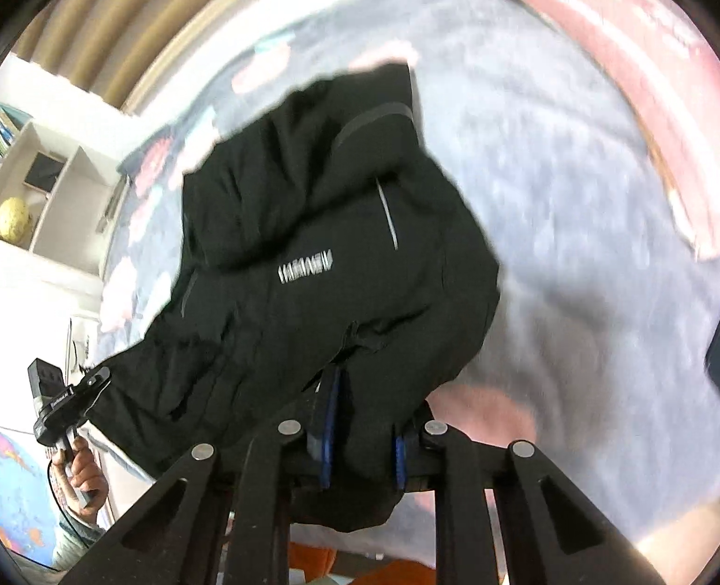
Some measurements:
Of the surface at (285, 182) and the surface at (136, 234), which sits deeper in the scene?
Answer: That's the surface at (136, 234).
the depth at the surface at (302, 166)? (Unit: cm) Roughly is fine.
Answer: Its depth is about 29 centimeters.
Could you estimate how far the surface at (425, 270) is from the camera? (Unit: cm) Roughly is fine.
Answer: The depth is 24 centimeters.
